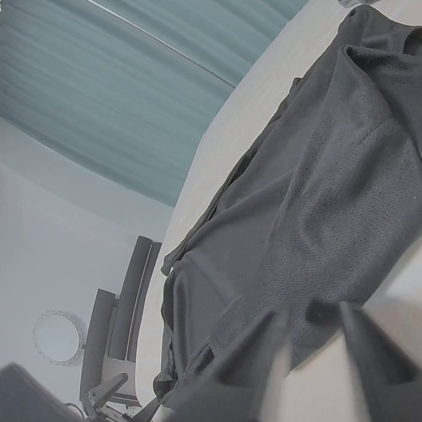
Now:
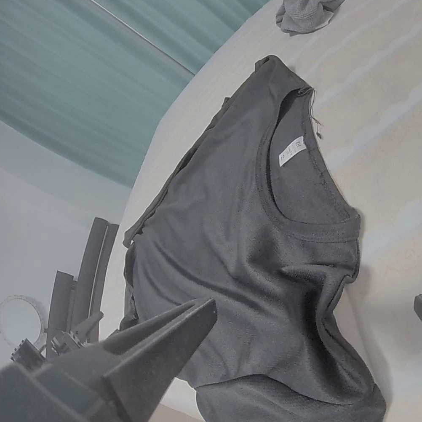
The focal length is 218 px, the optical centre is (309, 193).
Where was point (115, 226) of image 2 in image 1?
[158, 244]
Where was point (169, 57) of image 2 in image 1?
[207, 72]
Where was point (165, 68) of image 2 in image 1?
[203, 83]
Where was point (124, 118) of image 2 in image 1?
[164, 137]
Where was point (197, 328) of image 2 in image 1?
on the gripper
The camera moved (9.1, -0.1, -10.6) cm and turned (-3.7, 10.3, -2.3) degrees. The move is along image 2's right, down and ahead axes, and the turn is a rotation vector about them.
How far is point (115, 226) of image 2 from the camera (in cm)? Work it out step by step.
In image 1: (158, 244)
Lens distortion: too large to triangulate
Depth by eye ≈ 179.9 cm
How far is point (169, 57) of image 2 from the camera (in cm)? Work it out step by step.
In image 1: (207, 72)
Lens distortion: too large to triangulate
Depth by eye ≈ 123.8 cm
